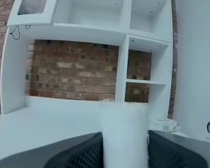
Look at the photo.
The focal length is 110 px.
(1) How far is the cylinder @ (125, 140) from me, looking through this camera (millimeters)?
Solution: roughly 79 mm
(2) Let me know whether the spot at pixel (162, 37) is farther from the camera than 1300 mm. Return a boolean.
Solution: false
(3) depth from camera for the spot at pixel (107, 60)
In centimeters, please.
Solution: roughly 82.7 cm
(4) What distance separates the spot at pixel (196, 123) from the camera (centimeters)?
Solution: roughly 61.4 cm
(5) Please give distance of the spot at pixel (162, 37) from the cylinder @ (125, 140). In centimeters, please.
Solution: roughly 64.6 cm
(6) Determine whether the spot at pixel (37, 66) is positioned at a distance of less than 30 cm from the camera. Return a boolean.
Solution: false
